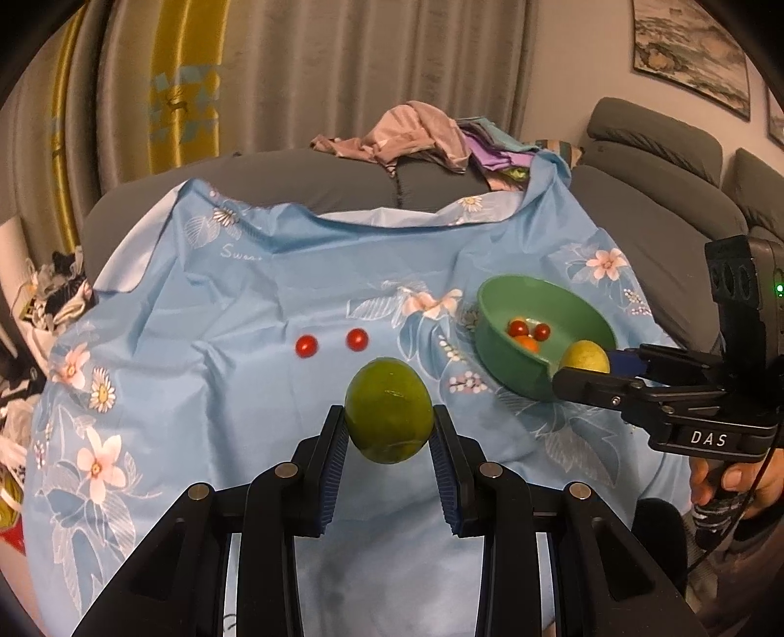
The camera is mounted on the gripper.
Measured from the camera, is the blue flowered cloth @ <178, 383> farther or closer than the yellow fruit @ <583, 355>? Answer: farther
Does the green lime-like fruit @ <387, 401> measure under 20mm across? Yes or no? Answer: no
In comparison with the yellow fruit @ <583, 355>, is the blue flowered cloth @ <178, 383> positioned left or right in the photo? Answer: left
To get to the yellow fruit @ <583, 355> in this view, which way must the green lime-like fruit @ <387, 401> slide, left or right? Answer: right
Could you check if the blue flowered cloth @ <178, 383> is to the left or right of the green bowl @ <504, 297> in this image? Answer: left
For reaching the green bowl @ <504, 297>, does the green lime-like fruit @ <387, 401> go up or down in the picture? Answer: up
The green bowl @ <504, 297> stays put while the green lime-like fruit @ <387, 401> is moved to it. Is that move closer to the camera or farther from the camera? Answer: farther
